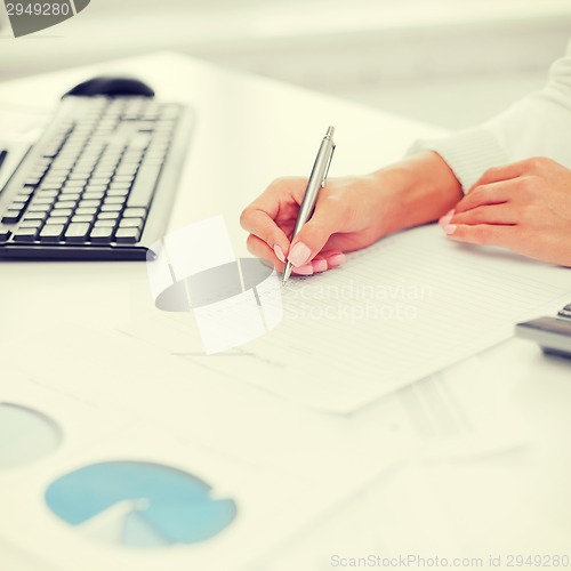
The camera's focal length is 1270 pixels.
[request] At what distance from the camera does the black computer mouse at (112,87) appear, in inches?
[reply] The estimated depth of the black computer mouse at (112,87) from the camera is 57.6 in.
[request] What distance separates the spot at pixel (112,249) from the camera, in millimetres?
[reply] Seen from the camera, the spot at pixel (112,249) lies at a depth of 1039 mm.
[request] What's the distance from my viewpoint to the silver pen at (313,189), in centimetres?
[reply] Looking through the camera, the silver pen at (313,189) is about 104.2 cm away.
